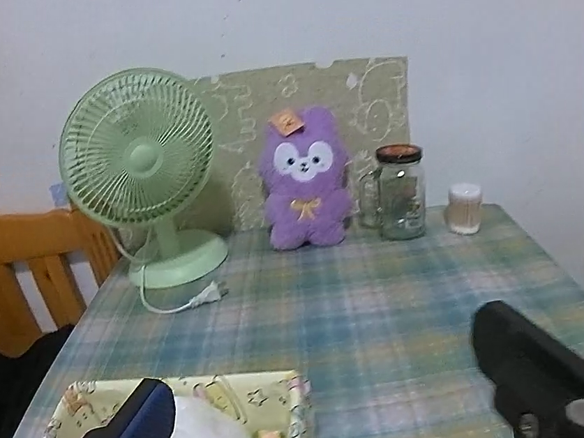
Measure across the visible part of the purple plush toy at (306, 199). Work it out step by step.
Physical size ≈ 18.2 cm
Edge pixels: (299, 129), (311, 242)
Size in the image = √((311 − 299)² + (242 − 129)²) = 114 px
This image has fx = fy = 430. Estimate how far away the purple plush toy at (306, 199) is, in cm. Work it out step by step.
Depth = focal length × physical size / size in the image = 430 × 18.2 / 114 = 68.6 cm
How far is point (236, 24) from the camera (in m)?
0.605
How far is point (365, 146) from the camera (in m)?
0.729
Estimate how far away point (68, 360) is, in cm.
47.2
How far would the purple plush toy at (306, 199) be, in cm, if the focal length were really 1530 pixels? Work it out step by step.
Depth = focal length × physical size / size in the image = 1530 × 18.2 / 114 = 244.3 cm
